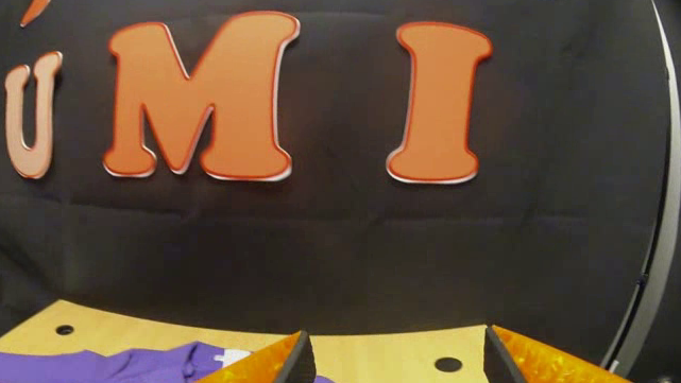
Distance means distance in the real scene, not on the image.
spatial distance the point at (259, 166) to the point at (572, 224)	24.3 inches.
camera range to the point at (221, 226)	22.9 inches.
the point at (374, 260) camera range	24.1 inches.
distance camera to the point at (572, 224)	23.1 inches.
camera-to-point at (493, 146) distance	21.7 inches.
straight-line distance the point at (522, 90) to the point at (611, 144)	9.9 inches.
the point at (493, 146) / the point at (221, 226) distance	19.8 inches.
